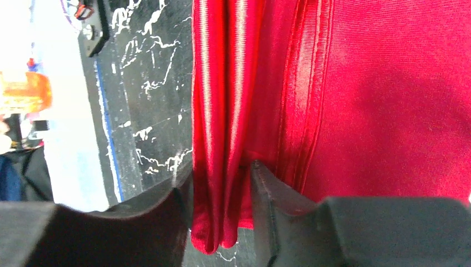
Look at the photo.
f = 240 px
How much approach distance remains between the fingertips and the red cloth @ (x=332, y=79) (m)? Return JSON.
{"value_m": 0.008}
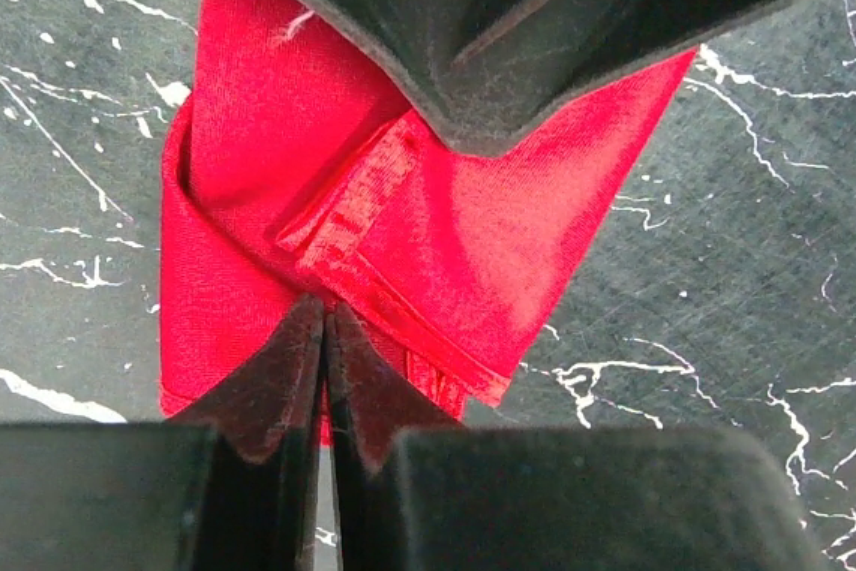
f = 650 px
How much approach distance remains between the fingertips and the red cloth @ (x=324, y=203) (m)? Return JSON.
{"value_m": 0.014}
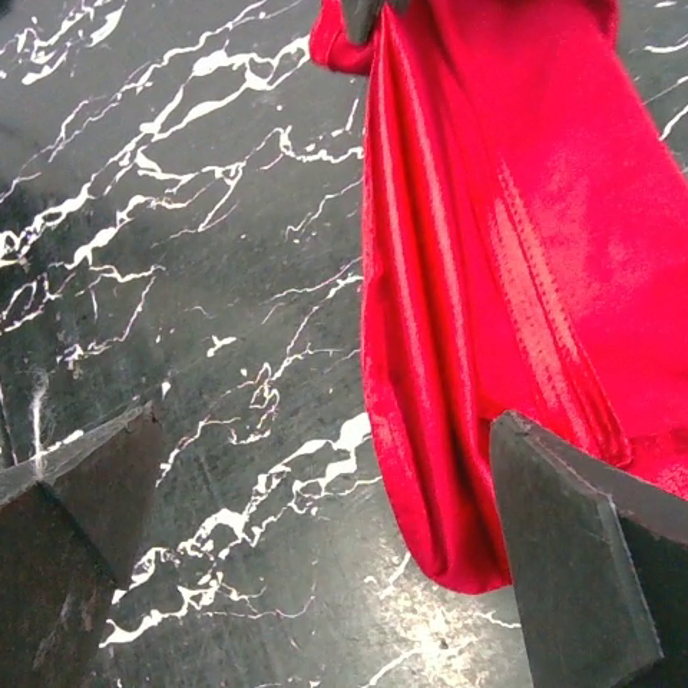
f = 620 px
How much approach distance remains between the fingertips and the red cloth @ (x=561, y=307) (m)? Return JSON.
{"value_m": 0.078}
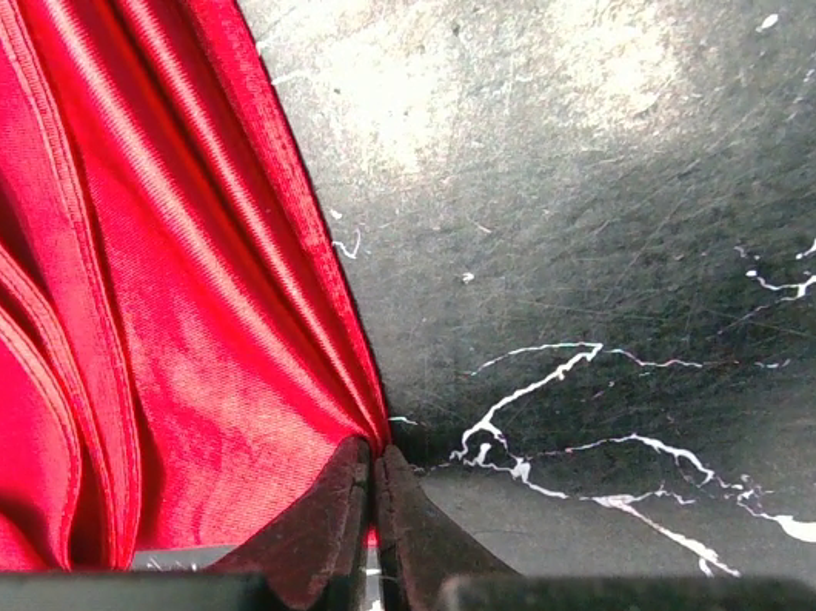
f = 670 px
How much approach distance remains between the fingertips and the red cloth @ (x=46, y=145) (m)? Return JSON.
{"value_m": 0.051}
